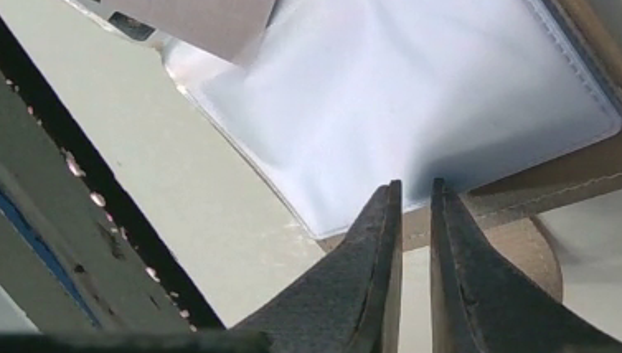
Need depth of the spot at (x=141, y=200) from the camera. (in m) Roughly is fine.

0.24 metres

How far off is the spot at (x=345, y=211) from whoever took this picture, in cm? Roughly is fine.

17 centimetres

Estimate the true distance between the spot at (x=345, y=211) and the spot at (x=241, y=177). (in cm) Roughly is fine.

4 centimetres

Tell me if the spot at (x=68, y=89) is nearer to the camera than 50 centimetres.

yep

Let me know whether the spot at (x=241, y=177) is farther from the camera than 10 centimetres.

yep

